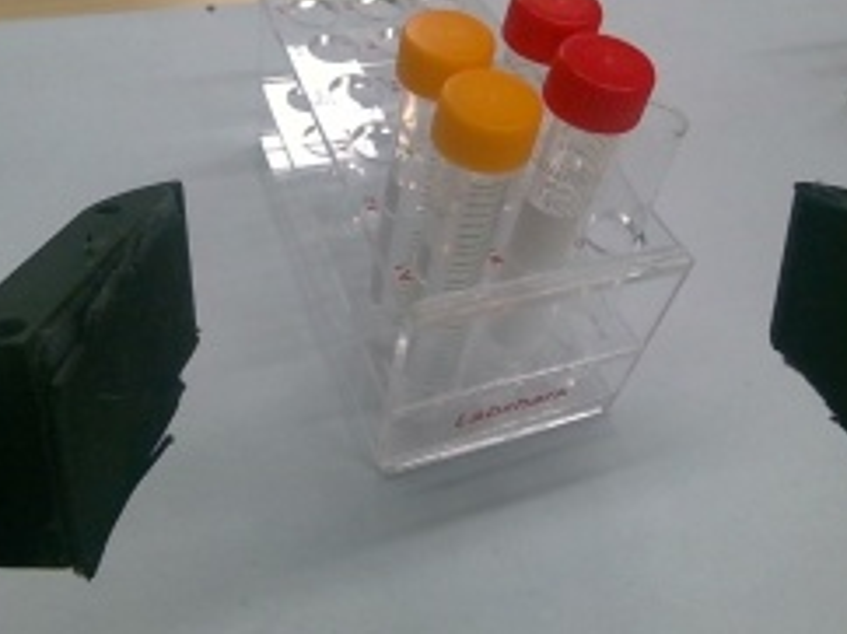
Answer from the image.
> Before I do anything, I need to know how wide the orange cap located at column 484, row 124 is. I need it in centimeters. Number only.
1.9
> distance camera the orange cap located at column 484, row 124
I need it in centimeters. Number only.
14.4
